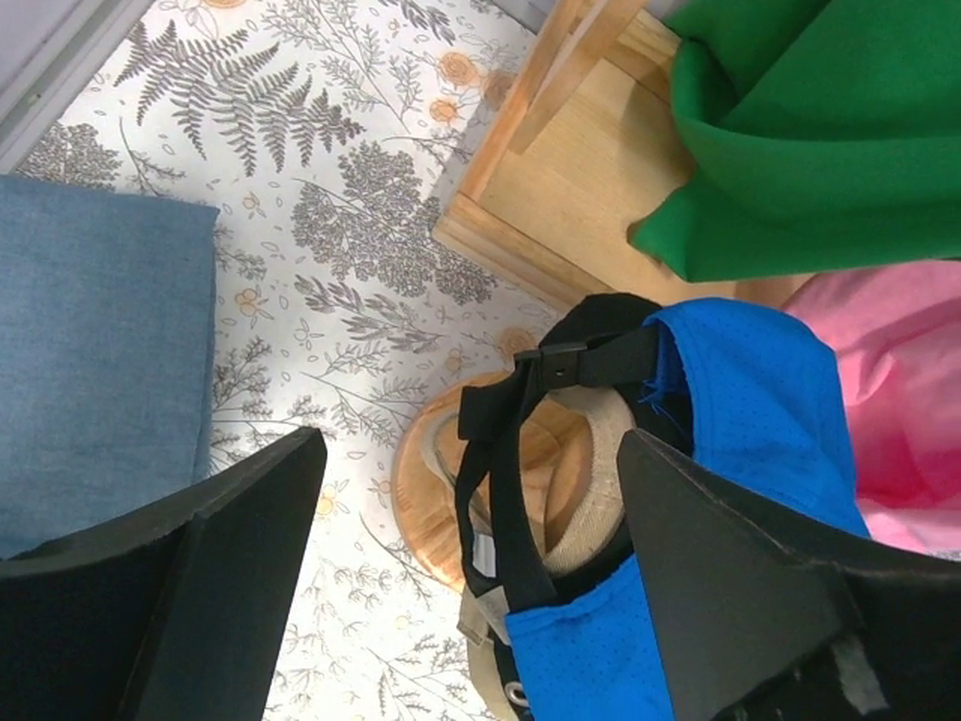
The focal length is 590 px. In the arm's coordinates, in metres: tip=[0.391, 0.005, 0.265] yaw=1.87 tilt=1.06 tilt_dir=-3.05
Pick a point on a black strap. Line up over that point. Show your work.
Black strap: at (503, 451)
Going straight down, the gripper lands at: (344, 449)
Error right in the picture ≈ 0.027 m
Error up in the picture ≈ -0.002 m
Picture right, in the arm's axes = (cos(yaw), sin(yaw)) = (cos(1.87), sin(1.87)) = (-0.295, 0.956)
Picture up, in the arm's axes = (-sin(yaw), cos(yaw)) = (-0.956, -0.295)
Move = error right × picture right + error up × picture up = 0.027 × (-0.295, 0.956) + (-0.002) × (-0.956, -0.295) = (-0.006, 0.026) m
Target = tip + move = (0.391, 0.005) + (-0.006, 0.026) = (0.385, 0.031) m
Distance to move = √((-0.006)² + 0.026²) = 0.027 m
Lined up before the move (within 0.02 m)? 0.027 ≥ 0.02, so no
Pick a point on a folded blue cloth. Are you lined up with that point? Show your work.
Folded blue cloth: at (90, 361)
Going straight down, the gripper lands at: (344, 449)
Error right in the picture ≈ -0.144 m
Error up in the picture ≈ 0.048 m
Picture right, in the arm's axes = (cos(yaw), sin(yaw)) = (cos(1.87), sin(1.87)) = (-0.295, 0.956)
Picture up, in the arm's axes = (-sin(yaw), cos(yaw)) = (-0.956, -0.295)
Move = error right × picture right + error up × picture up = -0.144 × (-0.295, 0.956) + 0.048 × (-0.956, -0.295) = (-0.003, -0.152) m
Target = tip + move = (0.391, 0.005) + (-0.003, -0.152) = (0.388, -0.147) m
Distance to move = √((-0.003)² + (-0.152)²) = 0.152 m
Lined up (within 0.02 m)? 0.152 ≥ 0.02, so no
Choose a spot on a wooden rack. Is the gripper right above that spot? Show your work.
Wooden rack: at (586, 196)
Going straight down, the gripper lands at: (344, 449)
Error right in the picture ≈ 0.181 m
Error up in the picture ≈ 0.203 m
Picture right, in the arm's axes = (cos(yaw), sin(yaw)) = (cos(1.87), sin(1.87)) = (-0.295, 0.956)
Picture up, in the arm's axes = (-sin(yaw), cos(yaw)) = (-0.956, -0.295)
Move = error right × picture right + error up × picture up = 0.181 × (-0.295, 0.956) + 0.203 × (-0.956, -0.295) = (-0.247, 0.113) m
Target = tip + move = (0.391, 0.005) + (-0.247, 0.113) = (0.144, 0.118) m
Distance to move = √((-0.247)² + 0.113²) = 0.272 m
Lined up (within 0.02 m)? 0.272 ≥ 0.02, so no
